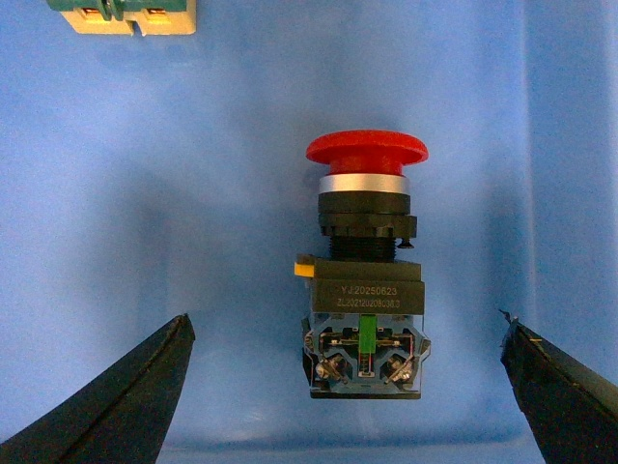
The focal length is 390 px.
Report the depth value at the flat blue plastic tray located at (146, 214). (in mm) Return JSON. Answer: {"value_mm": 134}
Guess how far the small push-button switch located at (367, 291) is from the lens. (in mm) Return JSON. Answer: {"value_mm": 102}
Check if the green rectangular block located at (122, 14) is closer to camera than point (367, 205). Return JSON. Answer: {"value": false}
depth from camera for point (25, 80)
(in mm) Return JSON. Answer: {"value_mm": 135}
Estimate how far from the lens point (307, 321) is. (in mm) Return JSON. Answer: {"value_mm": 111}
Estimate how far from the lens point (360, 99) is. (in mm) Return JSON. Answer: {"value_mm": 143}
At what distance from the camera does point (126, 96) appear (mm)? Return JSON. Answer: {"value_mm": 137}
Quick one: point (185, 435) or point (407, 356), which is farther out from the camera? Return JSON. Answer: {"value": "point (185, 435)"}
